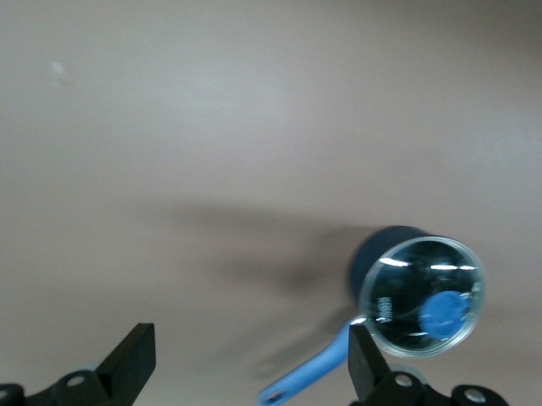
- depth at the spot at pixel (329, 108): 0.45 m
- the spot at pixel (273, 185) depth: 0.47 m
- range to the spot at pixel (423, 30): 0.44 m
- measured distance the spot at pixel (386, 337) to the spot at pixel (423, 30): 0.42 m
- distance the spot at pixel (329, 108) to the spot at pixel (389, 88): 0.09 m
- the spot at pixel (389, 88) distance from viewpoint: 0.46 m
- depth at the spot at pixel (436, 52): 0.45 m
